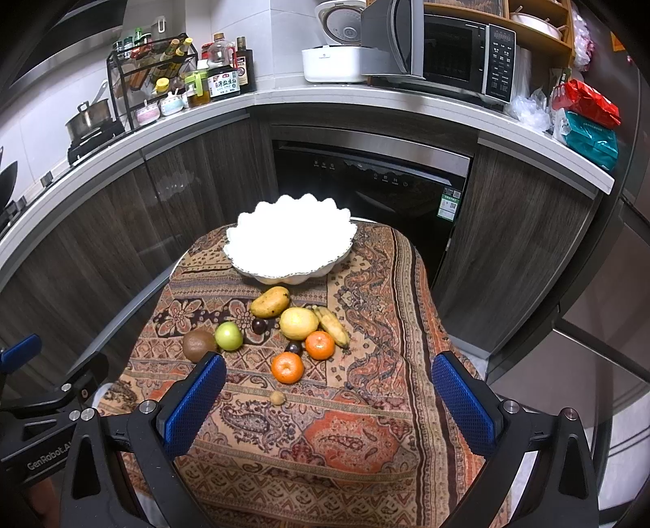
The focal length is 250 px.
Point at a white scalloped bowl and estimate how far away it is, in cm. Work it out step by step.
Location: (289, 241)
Edge pixels: (229, 257), (350, 221)
Span in pixels = √((350 − 229)² + (257 − 221)²) = 126 px
True span ≈ 27.6 cm
Depth = focal length × true span ÷ span in pixels = 250 × 27.6 ÷ 126 = 54.8 cm
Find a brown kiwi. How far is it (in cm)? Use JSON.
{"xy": [197, 341], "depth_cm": 36.2}
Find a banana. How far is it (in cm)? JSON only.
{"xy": [328, 319], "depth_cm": 41.5}
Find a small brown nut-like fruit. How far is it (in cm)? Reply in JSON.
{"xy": [276, 397], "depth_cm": 32.8}
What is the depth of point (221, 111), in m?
0.528
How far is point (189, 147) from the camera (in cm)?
52.2
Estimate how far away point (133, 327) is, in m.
0.560
